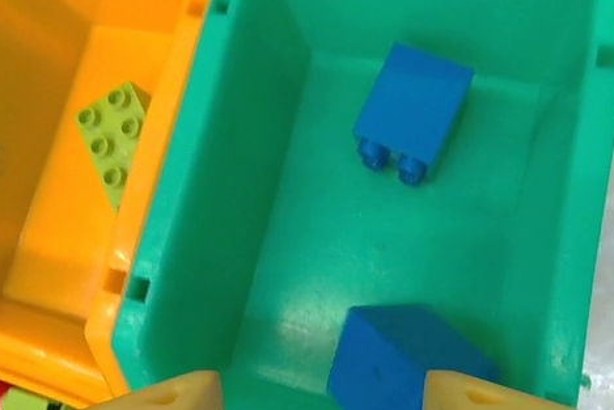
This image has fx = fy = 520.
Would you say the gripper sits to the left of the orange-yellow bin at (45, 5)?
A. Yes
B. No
B.
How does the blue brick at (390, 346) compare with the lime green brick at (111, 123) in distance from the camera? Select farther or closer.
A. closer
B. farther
A.
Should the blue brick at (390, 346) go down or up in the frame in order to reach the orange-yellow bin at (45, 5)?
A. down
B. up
B.
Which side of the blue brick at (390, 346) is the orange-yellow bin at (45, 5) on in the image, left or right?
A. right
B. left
B.
